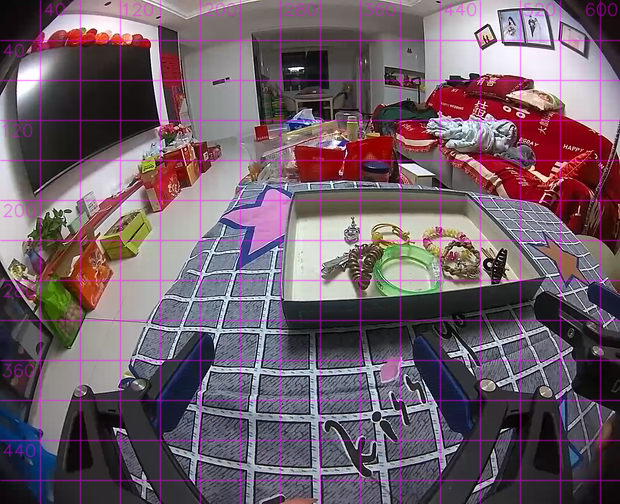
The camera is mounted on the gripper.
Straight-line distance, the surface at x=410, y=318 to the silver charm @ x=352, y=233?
~13.5 cm.
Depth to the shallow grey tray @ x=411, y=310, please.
~18.6 cm.
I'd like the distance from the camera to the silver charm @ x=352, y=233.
~29.2 cm.
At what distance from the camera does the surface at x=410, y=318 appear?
~19.3 cm.
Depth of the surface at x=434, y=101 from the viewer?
~211.1 cm.
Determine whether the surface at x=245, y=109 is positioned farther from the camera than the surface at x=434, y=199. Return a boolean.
True
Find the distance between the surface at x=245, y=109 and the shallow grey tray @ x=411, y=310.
~485.2 cm.
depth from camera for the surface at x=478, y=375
~14.6 cm.
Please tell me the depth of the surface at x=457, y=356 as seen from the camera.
~16.3 cm.
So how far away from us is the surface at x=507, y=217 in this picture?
~34.3 cm.
